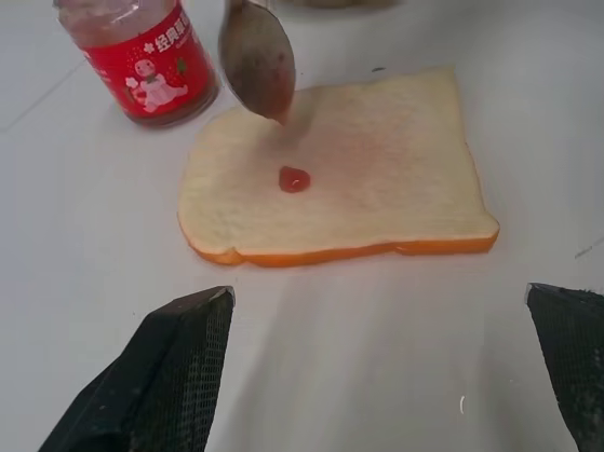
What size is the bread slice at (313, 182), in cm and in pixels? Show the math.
True size ≈ 13.2 cm
Edges: (179, 204), (471, 158)
Size in pixels = √((471 − 179)² + (204 − 158)²) = 296 px
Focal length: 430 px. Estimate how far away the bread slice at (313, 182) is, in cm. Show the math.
Depth = focal length × true size ÷ size in pixels = 430 × 13.2 ÷ 296 = 19.2 cm
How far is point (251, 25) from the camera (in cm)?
15.7
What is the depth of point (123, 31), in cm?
20.1
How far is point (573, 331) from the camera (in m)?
0.08
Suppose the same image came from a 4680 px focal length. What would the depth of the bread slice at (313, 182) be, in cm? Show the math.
Depth = focal length × true size ÷ size in pixels = 4680 × 13.2 ÷ 296 = 208.7 cm
